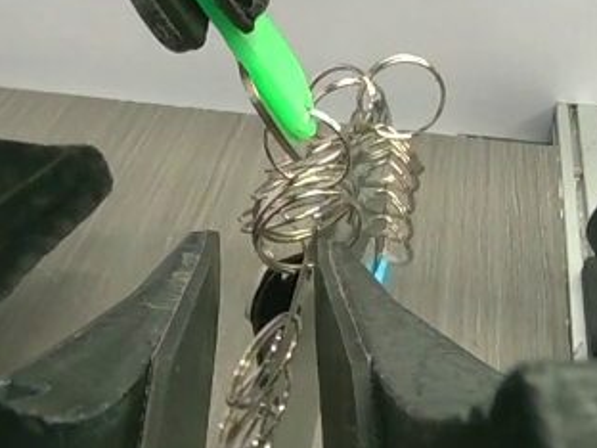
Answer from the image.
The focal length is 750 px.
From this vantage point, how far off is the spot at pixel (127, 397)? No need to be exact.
7 centimetres
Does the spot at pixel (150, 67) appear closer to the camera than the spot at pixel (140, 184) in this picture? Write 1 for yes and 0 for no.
0
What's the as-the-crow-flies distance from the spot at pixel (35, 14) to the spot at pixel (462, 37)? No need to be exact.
45 centimetres
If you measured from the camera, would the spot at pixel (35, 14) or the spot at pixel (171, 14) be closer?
The spot at pixel (171, 14)
